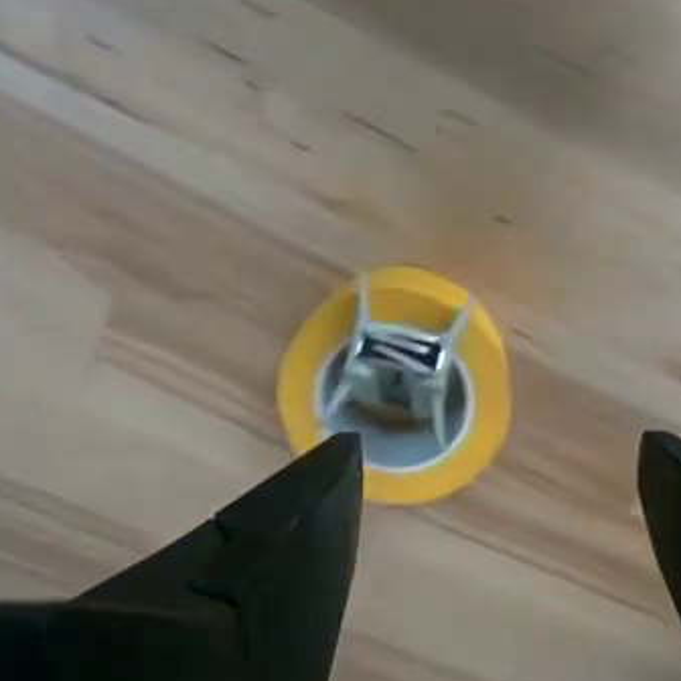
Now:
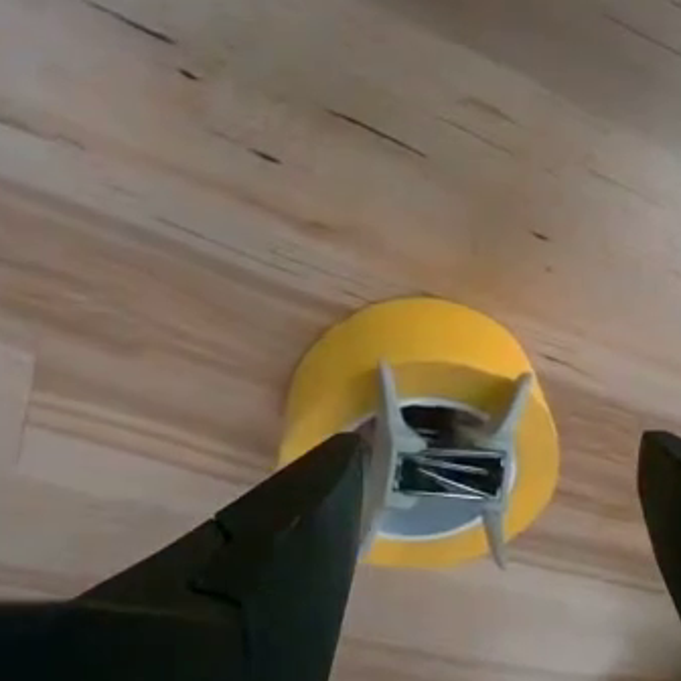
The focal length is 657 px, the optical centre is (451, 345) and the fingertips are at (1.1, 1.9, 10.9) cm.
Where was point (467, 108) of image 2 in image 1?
[449, 118]
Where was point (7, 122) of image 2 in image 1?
[131, 115]
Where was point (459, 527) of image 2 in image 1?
[424, 463]
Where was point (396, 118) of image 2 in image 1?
[394, 122]
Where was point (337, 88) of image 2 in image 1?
[354, 99]
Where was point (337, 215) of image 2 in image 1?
[349, 194]
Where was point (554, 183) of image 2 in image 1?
[514, 178]
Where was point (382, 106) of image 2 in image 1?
[384, 113]
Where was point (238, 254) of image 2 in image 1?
[273, 221]
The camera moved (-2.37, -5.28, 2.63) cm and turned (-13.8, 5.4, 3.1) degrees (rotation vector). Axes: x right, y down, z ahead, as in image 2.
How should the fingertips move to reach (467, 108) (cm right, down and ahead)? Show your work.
Match in image 1: (449, 118)
Lens distortion: small
With the camera's turn undone = (449, 118) rotated by (13.8, -5.4, -3.1) degrees = (364, -79)
Parallax in y = -79 − 108 = -187 px
Pixels from centre = -79 − 345 = -424 px
Depth = (focal length × move down − pixels from centre × move ahead) ÷ parallax = (657 × (-5.28) − (-424) × 2.63) ÷ (-187) = (-3468.96 − (-1115.12)) ÷ (-187) = -2353.84 ÷ (-187) = 12.6 cm
Right of the camera = (x − centre x) × depth ÷ focal length = (467 − 451) × 12.6 ÷ 657 = 0.3 cm
Down from the camera = (y − centre y) × depth ÷ focal length = (108 − 345) × 12.6 ÷ 657 = -4.5 cm
From the fingertips = (right, down, depth) − fingertips = (0.3, -4.5, 12.6) − (1.1, 1.9, 10.9) = (-0.8, -6.4, 1.7) cm
Would closing now pinch that exact spot? no
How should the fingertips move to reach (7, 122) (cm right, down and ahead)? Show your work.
Match in image 1: (131, 115)
Lens distortion: small
With the camera's turn undone = (131, 115) rotated by (13.8, -5.4, -3.1) degrees = (-17, -80)
Parallax in y = -80 − 122 = -202 px
Pixels from centre = -80 − 345 = -425 px
Depth = (focal length × move down − pixels from centre × move ahead) ÷ parallax = (657 × (-5.28) − (-425) × 2.63) ÷ (-202) = (-3468.96 − (-1117.75)) ÷ (-202) = -2351.21 ÷ (-202) = 11.6 cm
Right of the camera ≈ -8.0 cm
Down from the camera ≈ -4.0 cm
From the fingertips = (right, down, depth) − fingertips = (-8.0, -4.0, 11.6) − (1.1, 1.9, 10.9) = (-9.1, -5.9, 0.7) cm
Would closing now pinch that exact spot? no
